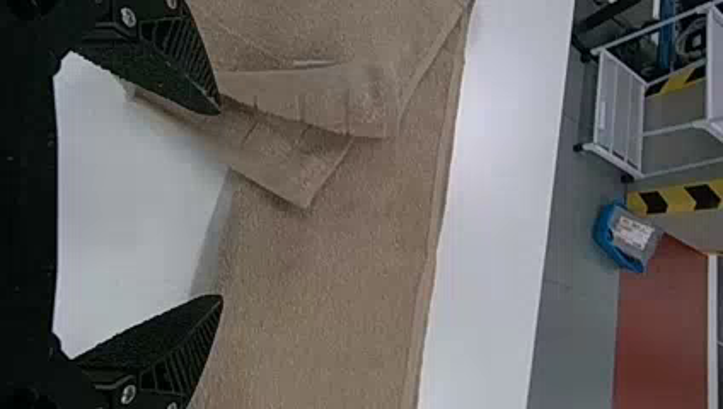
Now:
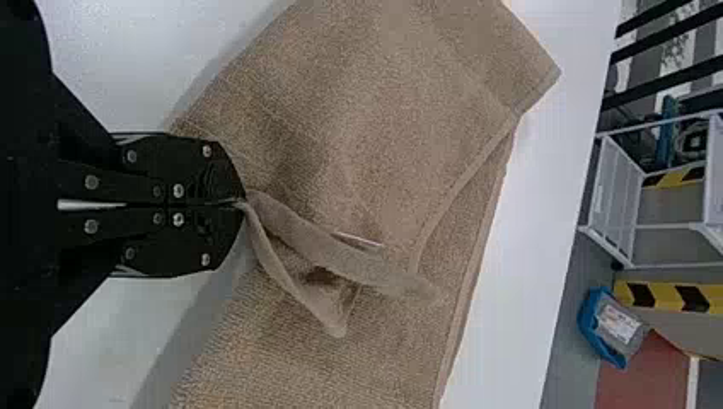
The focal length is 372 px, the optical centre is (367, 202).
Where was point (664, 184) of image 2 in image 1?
[667, 90]
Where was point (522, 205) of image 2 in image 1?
[510, 99]
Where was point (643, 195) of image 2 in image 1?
[647, 103]
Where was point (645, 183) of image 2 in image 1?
[648, 92]
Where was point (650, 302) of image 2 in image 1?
[663, 207]
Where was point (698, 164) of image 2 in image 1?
[701, 62]
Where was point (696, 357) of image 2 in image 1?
[713, 254]
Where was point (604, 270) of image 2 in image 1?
[615, 185]
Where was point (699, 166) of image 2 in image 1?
[702, 64]
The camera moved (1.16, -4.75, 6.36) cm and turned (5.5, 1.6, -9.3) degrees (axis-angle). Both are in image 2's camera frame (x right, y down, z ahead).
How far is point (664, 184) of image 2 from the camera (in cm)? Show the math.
Same point in image 1: (667, 90)
Lens distortion: small
Without the rotation = (667, 90) rotated by (-5.5, -1.6, 9.3) degrees = (656, 176)
Disparity in x = 656 - 664 = -8 px, too small to triangulate
Estimated depth ~ 189.1 cm
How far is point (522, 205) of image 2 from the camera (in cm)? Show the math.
Same point in image 1: (510, 99)
Lens distortion: small
Without the rotation = (510, 99) rotated by (-5.5, -1.6, 9.3) degrees = (507, 160)
Disparity in y = 160 - 205 = -45 px
Pixels from centre = 160 - 202 = -42 px
Depth = (focal length * move down - pixels from centre * move ahead) / disparity = (372 * (-4.75) - (-42) * 6.36) / (-45) = (-1767 - (-267.12)) / (-45) = -1499.88 / (-45) = 33.3 cm
